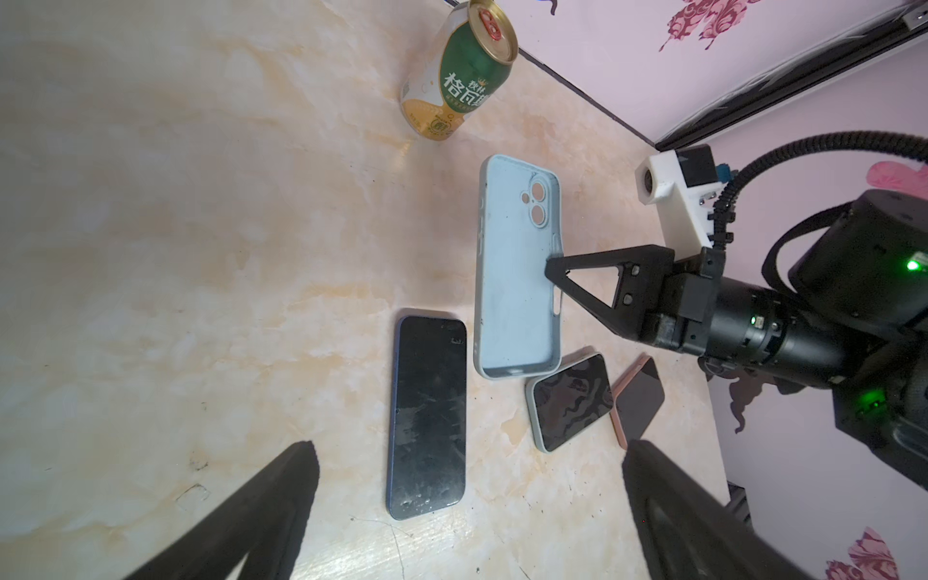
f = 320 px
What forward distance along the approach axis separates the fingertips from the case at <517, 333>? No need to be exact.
~14cm.
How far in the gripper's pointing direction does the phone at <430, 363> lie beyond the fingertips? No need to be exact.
~16cm.
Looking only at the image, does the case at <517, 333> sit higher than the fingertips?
Yes.
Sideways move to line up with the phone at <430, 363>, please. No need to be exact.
Left 3cm.
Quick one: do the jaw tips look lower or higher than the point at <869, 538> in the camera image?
Higher.
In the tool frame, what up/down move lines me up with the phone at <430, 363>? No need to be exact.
Down 10cm.
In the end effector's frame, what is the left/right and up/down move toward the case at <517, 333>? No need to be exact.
Right 4cm, down 6cm.
